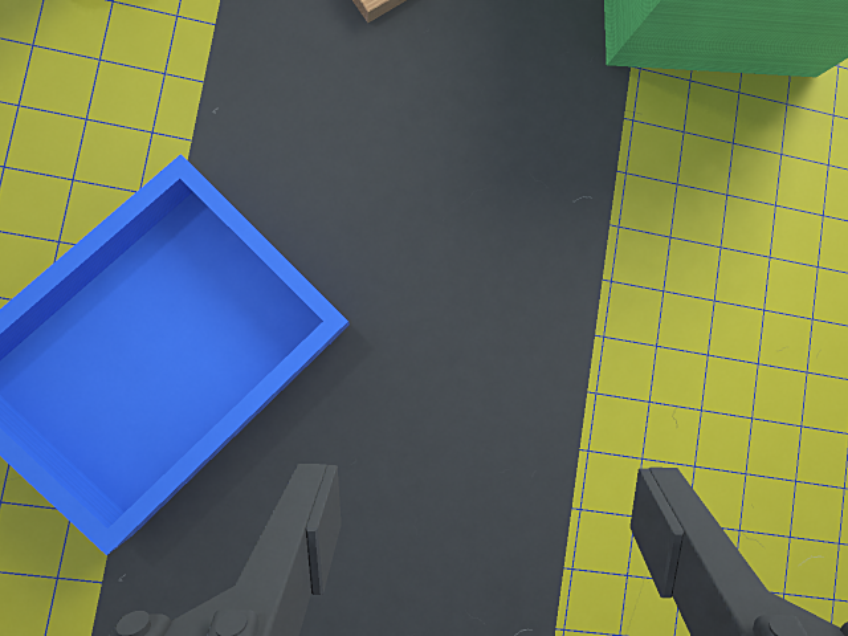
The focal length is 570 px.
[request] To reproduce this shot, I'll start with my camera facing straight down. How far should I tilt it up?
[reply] 7°.
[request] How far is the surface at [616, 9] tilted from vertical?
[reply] 0°.
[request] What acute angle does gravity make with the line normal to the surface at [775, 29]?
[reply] 90°.
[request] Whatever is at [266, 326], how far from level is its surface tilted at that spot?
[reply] 0°.
